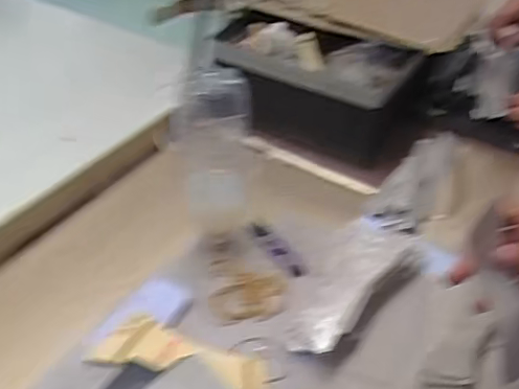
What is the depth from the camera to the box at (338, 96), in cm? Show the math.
Opposite edges: (214, 49), (423, 99)
Physical span across the view ≈ 29.1 cm
Apparent span = √((423 - 214)² + (99 - 49)²) = 215 px
Focal length ≈ 600 px
Depth = focal length · physical span / apparent span = 600 · 29.1 / 215 = 81.2 cm
